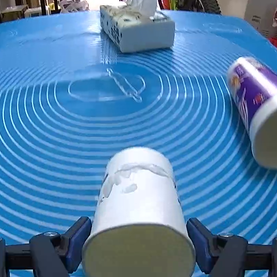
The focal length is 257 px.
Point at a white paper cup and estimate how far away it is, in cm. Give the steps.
Location: (136, 208)
Edges: (93, 219), (184, 219)
Apparent size = 184 − 93 = 91 px
Physical size ≈ 4.3 cm
Depth = focal length × physical size / apparent size = 257 × 4.3 / 91 = 12.1 cm
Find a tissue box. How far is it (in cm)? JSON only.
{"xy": [136, 27], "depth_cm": 33.5}
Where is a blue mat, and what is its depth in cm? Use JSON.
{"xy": [37, 115], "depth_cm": 26.7}
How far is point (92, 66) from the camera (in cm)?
33.7
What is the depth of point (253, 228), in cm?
18.8
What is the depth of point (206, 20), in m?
0.500
